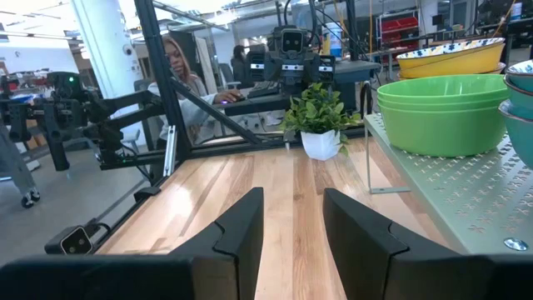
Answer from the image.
Hand cam up/down from the gripper axis for the teal-patterned bowl near (519, 125) = up
Hand cam up/down from the gripper axis for the teal floral bowl near (519, 72) = up
the green bowl near (452, 133) distance (gripper tips) = 19.2 cm
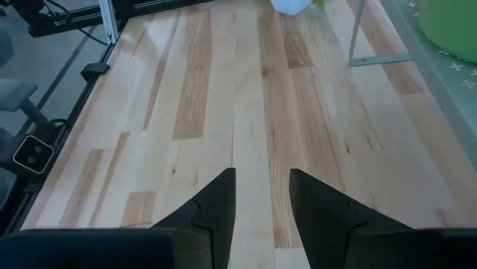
Hand cam up/down from the gripper axis for the green bowl near (448, 16) = up
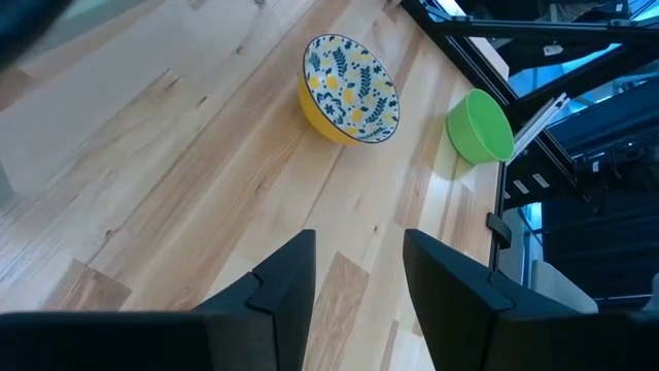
Hand cam up/down from the gripper axis for the yellow-leaf bowl near (346, 91) = up
